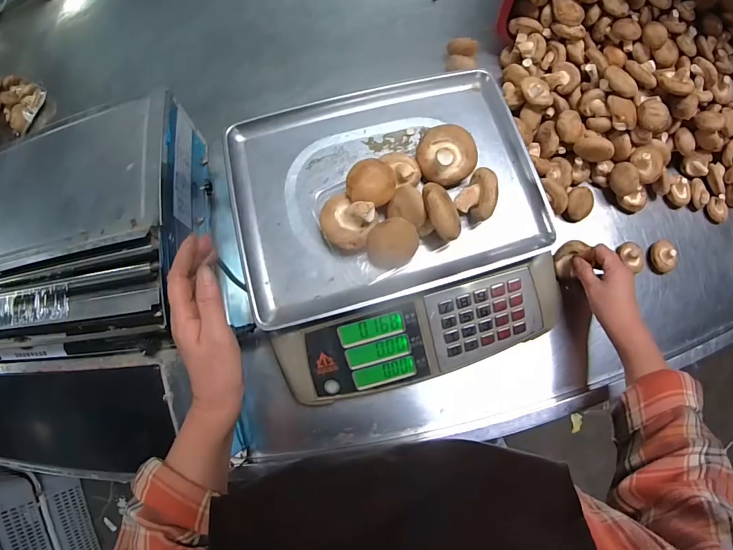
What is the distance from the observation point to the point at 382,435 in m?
0.509

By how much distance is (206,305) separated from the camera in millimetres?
320

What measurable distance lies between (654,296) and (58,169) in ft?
2.665

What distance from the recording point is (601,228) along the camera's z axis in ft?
1.771

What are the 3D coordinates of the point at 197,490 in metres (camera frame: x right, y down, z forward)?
(-0.138, 0.174, 0.293)

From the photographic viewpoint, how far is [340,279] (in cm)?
43.0

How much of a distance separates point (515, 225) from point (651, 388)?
23.4 cm

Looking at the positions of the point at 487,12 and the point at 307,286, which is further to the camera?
the point at 487,12

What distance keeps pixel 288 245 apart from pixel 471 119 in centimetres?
25.6

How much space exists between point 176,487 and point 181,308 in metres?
0.145

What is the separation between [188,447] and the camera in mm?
312

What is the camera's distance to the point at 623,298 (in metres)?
0.424

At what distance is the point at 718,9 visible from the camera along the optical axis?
40.9cm

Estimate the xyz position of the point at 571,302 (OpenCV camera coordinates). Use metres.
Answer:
(0.272, 0.042, 0.526)

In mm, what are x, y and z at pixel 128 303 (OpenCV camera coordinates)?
(-233, 33, 371)

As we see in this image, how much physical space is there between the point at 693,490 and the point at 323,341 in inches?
15.41

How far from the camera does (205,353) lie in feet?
1.017

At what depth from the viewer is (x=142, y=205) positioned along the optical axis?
15.32 inches

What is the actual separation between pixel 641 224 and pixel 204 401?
61.1 cm

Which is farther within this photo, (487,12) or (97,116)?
(487,12)
